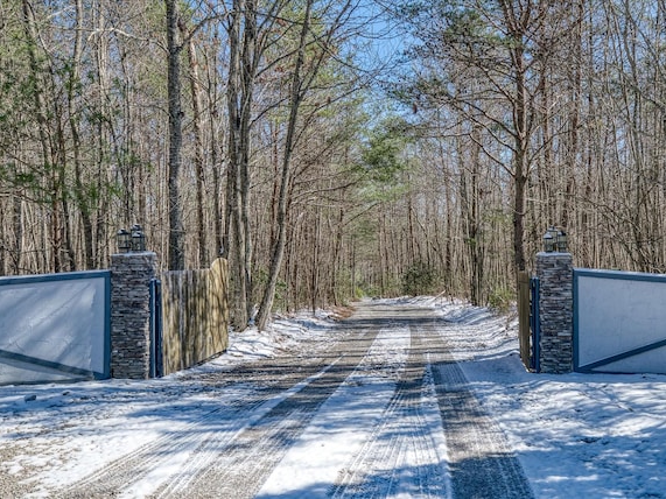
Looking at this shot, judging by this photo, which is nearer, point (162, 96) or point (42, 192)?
point (42, 192)

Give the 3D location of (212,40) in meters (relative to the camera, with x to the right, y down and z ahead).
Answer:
(-3.84, -6.69, 18.47)

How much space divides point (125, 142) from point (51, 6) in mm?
3862

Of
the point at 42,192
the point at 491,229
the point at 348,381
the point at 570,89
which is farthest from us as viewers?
the point at 491,229

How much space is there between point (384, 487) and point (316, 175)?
21.0 meters

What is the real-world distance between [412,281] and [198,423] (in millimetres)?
40390

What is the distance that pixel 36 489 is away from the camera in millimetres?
4225

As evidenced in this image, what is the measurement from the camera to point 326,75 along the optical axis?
18.3 metres

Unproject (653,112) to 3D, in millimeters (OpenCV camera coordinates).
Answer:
(7824, -3343, 14094)

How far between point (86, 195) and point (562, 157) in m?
14.7

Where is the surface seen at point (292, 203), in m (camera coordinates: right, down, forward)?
(-1.44, -1.63, 20.42)

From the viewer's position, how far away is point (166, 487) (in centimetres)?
424

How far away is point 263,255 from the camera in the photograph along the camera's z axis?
90.3 ft

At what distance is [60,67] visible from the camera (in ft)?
39.1

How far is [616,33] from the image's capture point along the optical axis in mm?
12955

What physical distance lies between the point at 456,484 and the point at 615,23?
456 inches

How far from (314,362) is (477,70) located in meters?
8.57

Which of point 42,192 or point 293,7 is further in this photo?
point 293,7

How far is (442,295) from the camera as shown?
4077cm

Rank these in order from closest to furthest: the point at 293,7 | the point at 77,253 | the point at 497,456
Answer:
the point at 497,456 → the point at 293,7 → the point at 77,253

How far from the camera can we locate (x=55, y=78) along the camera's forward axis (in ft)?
38.5

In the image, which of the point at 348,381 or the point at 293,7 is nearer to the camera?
the point at 348,381

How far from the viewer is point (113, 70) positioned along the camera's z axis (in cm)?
1854
